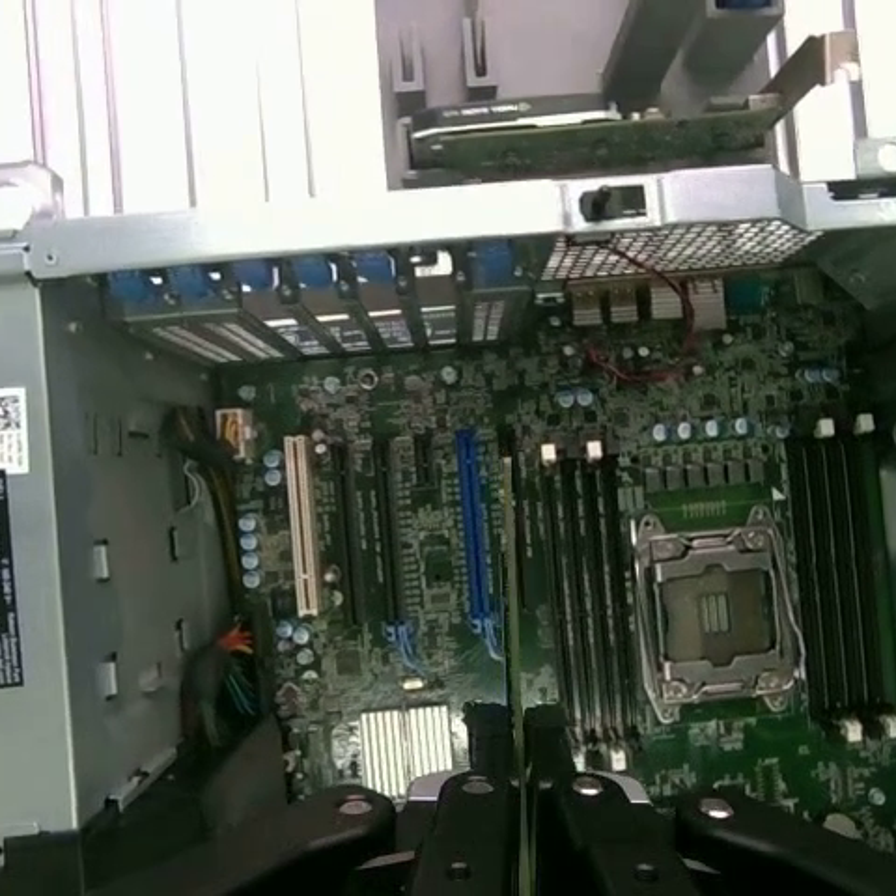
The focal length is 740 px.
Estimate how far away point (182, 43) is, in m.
0.384
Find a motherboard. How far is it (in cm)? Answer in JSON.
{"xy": [607, 514], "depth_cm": 36.4}
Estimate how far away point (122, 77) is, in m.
0.383
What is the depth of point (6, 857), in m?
0.211
